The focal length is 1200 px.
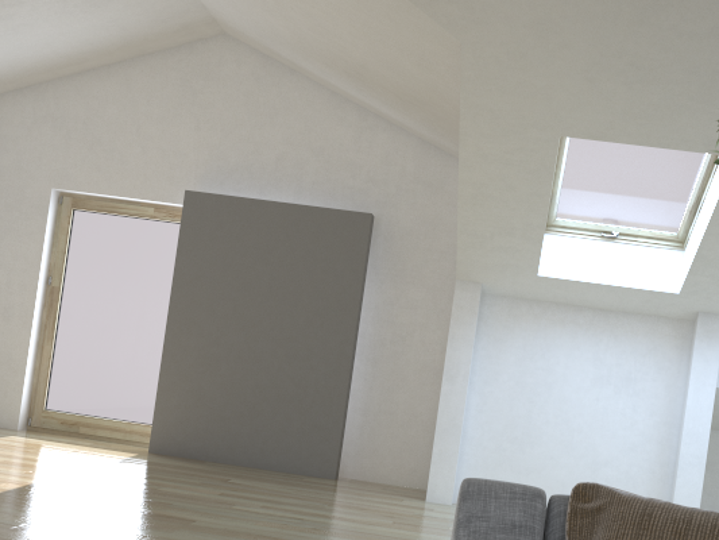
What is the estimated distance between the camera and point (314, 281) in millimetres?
10055

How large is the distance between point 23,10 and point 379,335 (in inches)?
150

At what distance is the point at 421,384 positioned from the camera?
1017 centimetres

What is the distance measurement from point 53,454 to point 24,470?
127 centimetres

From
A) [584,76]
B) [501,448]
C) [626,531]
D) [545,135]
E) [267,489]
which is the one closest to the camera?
[626,531]

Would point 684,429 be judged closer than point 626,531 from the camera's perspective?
No

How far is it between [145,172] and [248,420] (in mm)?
2404

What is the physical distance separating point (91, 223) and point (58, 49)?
5.18 feet

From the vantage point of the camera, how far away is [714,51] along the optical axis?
20.8 ft

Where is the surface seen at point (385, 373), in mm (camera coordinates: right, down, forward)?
(221, 887, 10225)

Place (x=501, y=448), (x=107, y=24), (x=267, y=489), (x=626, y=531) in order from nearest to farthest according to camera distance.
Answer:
(x=626, y=531)
(x=267, y=489)
(x=501, y=448)
(x=107, y=24)

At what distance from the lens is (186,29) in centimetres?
1039

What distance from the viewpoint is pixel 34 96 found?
10.9 metres

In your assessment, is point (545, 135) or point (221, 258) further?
point (221, 258)

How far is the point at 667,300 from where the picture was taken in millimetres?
8899

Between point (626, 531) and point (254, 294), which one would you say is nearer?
point (626, 531)

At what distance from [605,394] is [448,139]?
94.1 inches

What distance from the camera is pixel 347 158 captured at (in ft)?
34.3

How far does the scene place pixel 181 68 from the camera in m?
10.7

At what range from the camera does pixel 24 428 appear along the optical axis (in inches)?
422

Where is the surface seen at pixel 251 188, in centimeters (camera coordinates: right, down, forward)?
(-93, -70, 1053)

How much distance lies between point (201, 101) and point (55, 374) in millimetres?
2753

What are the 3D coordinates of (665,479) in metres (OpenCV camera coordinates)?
(2.35, 1.61, 9.02)
